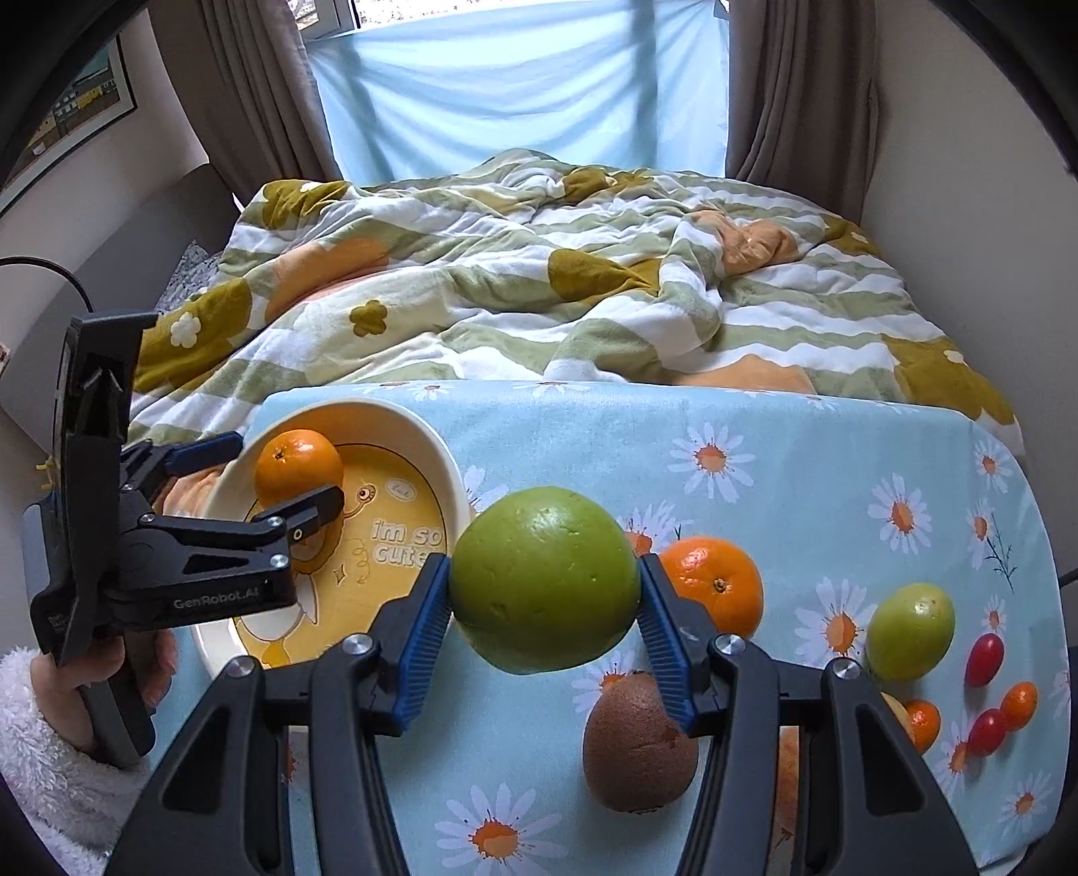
Exceeds 0.1 m in width: the large green fruit located at <544, 580>? Yes or no?
No
Ranking the rumpled blanket located at <540, 284> and the large green fruit located at <544, 580> by distance from the camera, which comes out farther?
The rumpled blanket is farther.
At what distance from the camera does the daisy tablecloth located at <809, 439> appear, in m?
0.233 m, roughly.
hey which is further back, the plate located at <432, 445> or the kiwi located at <641, 742>
The plate.
